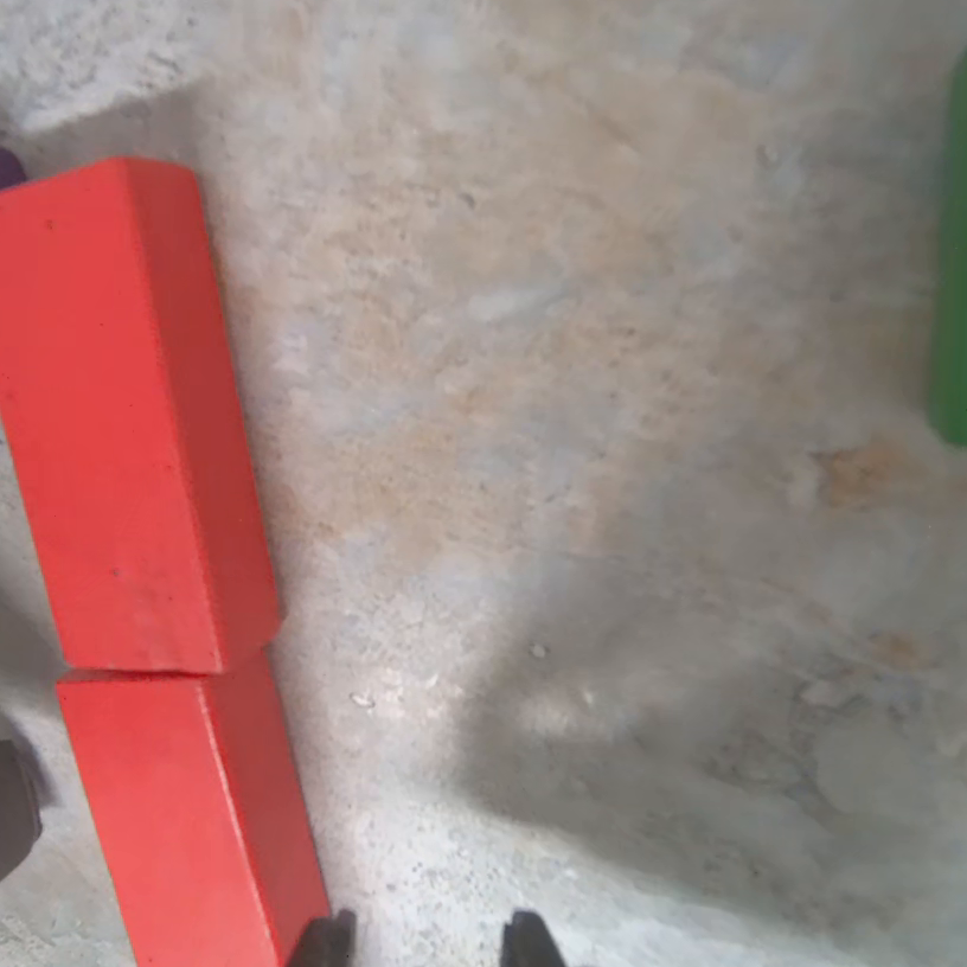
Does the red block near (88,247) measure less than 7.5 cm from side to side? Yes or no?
Yes.
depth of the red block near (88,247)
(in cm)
9.7 cm.
